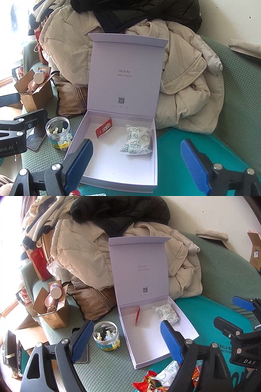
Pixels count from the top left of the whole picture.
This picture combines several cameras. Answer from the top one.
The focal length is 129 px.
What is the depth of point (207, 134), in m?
0.440
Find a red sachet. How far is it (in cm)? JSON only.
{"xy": [103, 127], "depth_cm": 38.6}
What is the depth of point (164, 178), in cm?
30.3
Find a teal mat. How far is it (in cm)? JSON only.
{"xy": [179, 185], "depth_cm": 28.5}
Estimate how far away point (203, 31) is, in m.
0.514
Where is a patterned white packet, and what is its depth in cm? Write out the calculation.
Location: (137, 139)
Endpoints: (135, 155), (140, 126)
Apparent size = sqrt((140 - 135)^2 + (155 - 126)^2) = 29 px
Actual size: about 8.3 cm
Distance = focal length * actual size / apparent size = 129 * 8.3 / 29 = 36.9 cm
